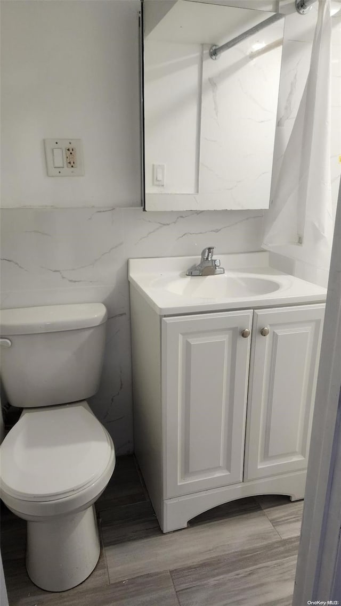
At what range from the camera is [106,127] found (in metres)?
1.59

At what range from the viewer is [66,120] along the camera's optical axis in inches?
60.7

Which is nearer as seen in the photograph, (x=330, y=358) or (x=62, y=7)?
(x=330, y=358)

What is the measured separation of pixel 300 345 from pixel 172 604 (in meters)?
0.93

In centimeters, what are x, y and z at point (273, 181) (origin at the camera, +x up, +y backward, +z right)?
(51, -178, 43)

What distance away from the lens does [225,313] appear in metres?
1.39

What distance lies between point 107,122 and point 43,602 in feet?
5.37

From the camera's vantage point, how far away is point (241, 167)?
1.74 meters

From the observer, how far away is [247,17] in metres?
1.56

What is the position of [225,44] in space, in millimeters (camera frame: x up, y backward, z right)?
(953, -1568, 203)

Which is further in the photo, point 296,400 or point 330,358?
point 296,400

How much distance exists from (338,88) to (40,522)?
5.85ft

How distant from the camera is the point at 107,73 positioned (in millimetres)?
1544

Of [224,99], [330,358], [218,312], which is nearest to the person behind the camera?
[330,358]

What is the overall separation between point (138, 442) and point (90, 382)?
43 cm

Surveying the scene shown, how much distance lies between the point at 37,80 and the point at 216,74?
0.65 meters

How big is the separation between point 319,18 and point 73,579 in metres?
2.01

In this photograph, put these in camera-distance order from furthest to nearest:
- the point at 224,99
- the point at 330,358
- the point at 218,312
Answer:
1. the point at 224,99
2. the point at 218,312
3. the point at 330,358

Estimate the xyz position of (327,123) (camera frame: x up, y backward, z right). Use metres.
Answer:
(0.61, -1.45, 0.53)

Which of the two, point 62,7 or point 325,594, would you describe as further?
point 62,7

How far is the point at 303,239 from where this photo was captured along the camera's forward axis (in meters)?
1.57

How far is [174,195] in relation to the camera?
1.68 meters

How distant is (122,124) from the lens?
1608 millimetres
